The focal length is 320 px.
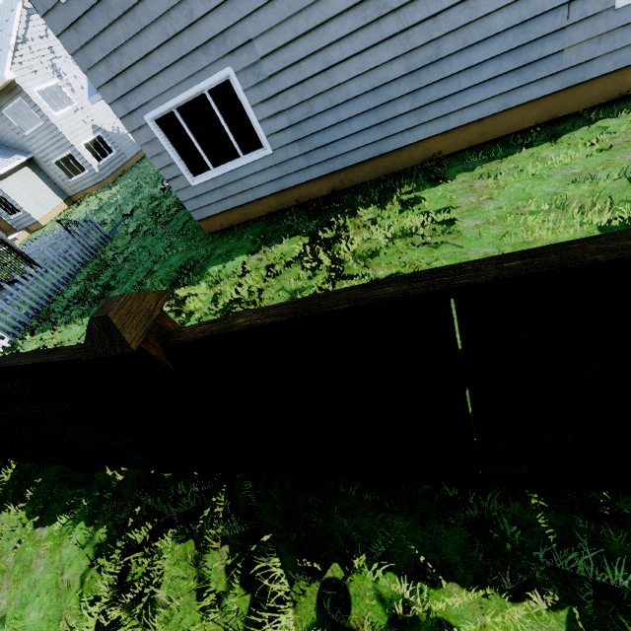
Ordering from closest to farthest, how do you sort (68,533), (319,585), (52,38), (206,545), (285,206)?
(319,585), (206,545), (68,533), (285,206), (52,38)

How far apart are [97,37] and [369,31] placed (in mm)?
4272

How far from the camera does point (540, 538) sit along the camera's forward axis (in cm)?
197

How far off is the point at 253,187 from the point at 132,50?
2.73 m

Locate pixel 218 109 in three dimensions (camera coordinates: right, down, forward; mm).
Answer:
(-1711, -3622, 5559)

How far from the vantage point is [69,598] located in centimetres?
296

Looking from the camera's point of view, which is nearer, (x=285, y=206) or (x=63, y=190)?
(x=285, y=206)

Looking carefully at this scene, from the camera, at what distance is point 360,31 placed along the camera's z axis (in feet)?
14.6

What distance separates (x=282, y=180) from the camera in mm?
6309

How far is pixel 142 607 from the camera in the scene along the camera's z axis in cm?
265

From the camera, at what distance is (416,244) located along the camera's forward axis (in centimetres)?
433

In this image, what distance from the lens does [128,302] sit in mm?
1300

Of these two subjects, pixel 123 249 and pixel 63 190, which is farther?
pixel 63 190

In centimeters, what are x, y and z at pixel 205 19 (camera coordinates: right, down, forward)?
(-161, -434, 462)

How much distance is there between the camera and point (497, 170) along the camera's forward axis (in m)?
4.70

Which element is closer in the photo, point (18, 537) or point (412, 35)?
point (18, 537)

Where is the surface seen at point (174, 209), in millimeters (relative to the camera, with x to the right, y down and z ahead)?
(-4674, -3501, 10422)

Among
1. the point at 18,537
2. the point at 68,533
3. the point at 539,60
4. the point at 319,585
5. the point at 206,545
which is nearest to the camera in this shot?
the point at 319,585

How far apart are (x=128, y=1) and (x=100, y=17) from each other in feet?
1.91

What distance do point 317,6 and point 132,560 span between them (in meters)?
6.80

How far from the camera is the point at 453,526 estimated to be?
7.16ft

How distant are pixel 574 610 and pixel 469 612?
1.78ft

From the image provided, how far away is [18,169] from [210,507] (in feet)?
86.5
